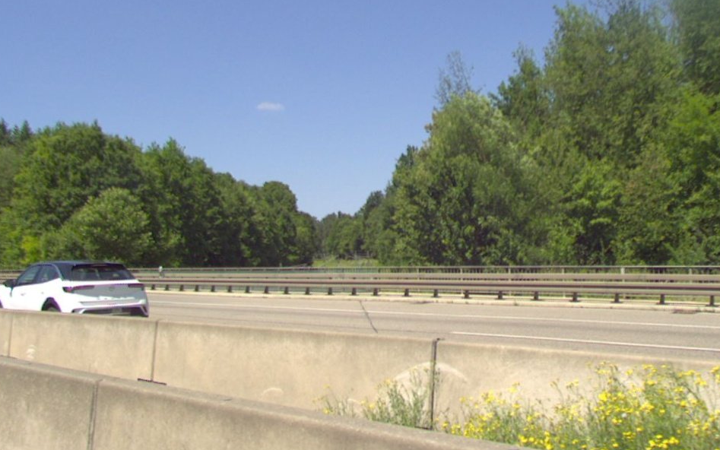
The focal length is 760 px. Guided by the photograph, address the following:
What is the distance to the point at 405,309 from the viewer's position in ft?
74.8

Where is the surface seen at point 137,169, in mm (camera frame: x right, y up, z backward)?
(-20534, 4922, -71292)

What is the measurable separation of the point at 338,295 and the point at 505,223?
25.4ft

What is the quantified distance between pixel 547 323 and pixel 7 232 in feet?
238

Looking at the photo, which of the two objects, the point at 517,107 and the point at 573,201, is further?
the point at 517,107

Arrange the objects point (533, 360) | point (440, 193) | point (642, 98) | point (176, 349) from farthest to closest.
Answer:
point (642, 98)
point (440, 193)
point (533, 360)
point (176, 349)

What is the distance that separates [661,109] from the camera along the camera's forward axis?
39.3 meters

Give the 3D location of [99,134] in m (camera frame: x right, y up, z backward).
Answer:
(-20.11, 6.80, -59.85)

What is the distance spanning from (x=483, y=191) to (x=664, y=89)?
1713 cm

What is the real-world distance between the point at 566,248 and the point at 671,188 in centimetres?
676

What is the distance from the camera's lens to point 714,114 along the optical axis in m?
33.5

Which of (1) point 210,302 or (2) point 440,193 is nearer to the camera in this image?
(1) point 210,302

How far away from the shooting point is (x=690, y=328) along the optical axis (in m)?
14.5

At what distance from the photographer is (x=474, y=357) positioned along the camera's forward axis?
10.9m

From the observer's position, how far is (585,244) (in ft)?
126

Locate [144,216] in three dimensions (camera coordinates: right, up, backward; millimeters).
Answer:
(-16807, 657, -60298)

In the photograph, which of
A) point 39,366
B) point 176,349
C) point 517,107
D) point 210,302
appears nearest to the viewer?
point 176,349

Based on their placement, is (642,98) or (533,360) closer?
(533,360)

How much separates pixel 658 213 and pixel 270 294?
18.5m

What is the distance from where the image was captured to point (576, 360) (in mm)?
10154

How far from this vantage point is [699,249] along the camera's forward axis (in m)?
32.9

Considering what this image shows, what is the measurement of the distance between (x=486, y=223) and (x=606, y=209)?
7133mm

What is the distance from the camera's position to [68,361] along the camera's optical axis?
864cm
